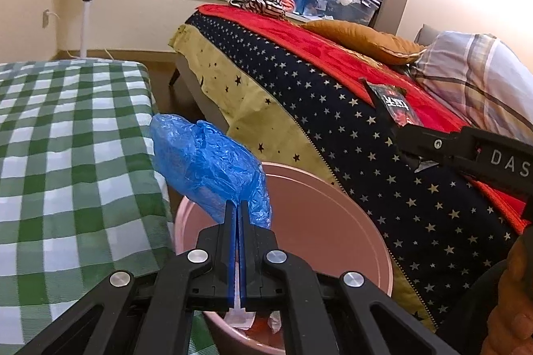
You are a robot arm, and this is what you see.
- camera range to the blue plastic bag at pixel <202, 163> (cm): 12.4
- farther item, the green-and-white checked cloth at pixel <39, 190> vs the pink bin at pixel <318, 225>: pink bin
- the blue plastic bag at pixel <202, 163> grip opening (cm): 4.2
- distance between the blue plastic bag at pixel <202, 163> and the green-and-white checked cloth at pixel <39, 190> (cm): 18.8
